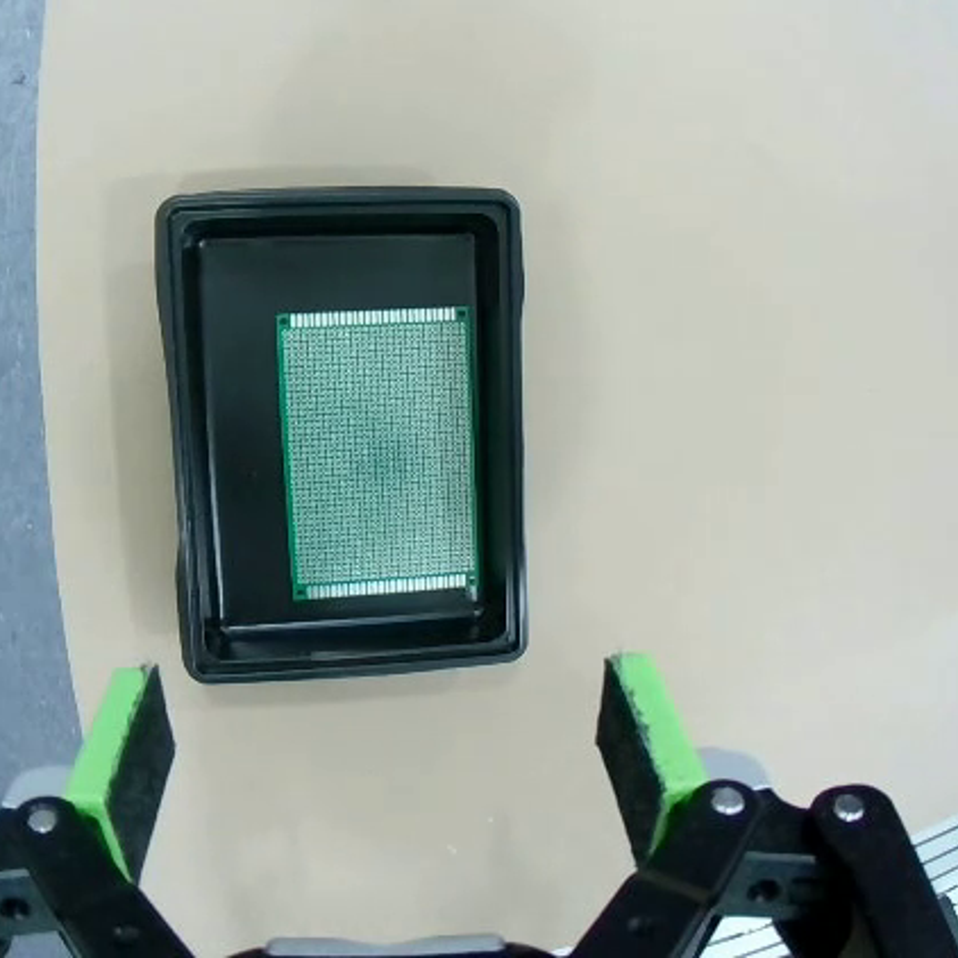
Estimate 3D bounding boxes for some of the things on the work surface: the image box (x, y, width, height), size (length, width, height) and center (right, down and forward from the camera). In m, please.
black plastic object: [157, 188, 370, 495], [0.190, 0.139, 0.032], [-0.052, -0.017, 0.318] m

